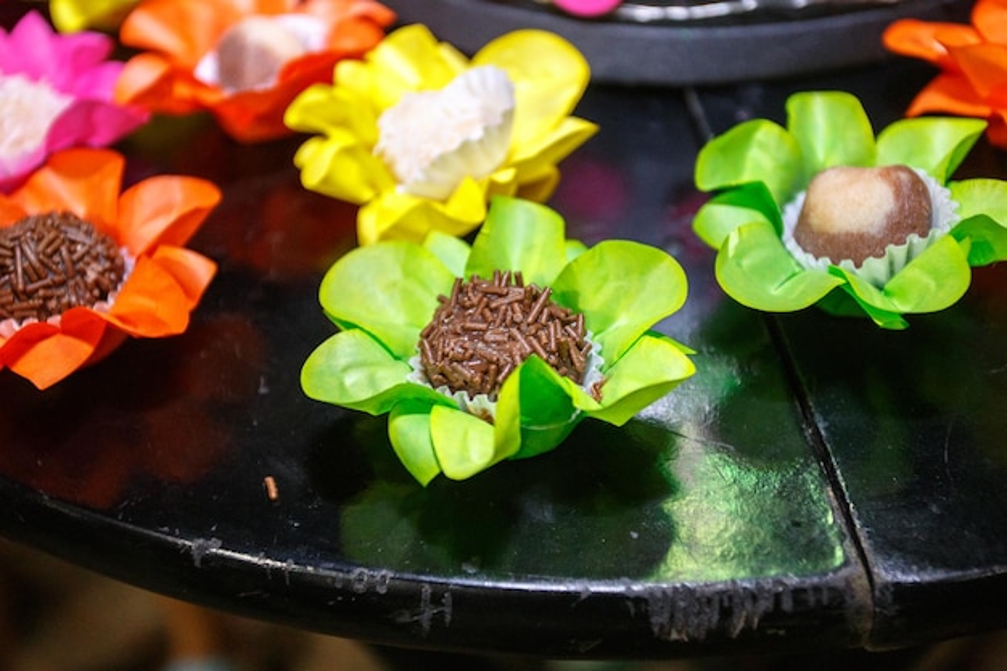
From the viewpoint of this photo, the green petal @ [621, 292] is 0.333 meters away.
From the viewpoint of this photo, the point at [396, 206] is 0.370 meters away.
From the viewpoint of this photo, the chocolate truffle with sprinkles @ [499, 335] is 0.325 meters away.
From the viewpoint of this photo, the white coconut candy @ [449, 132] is 0.371 meters away.
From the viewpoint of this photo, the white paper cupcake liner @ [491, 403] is 0.321 meters away.
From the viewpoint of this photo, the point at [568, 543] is 0.315 meters away.
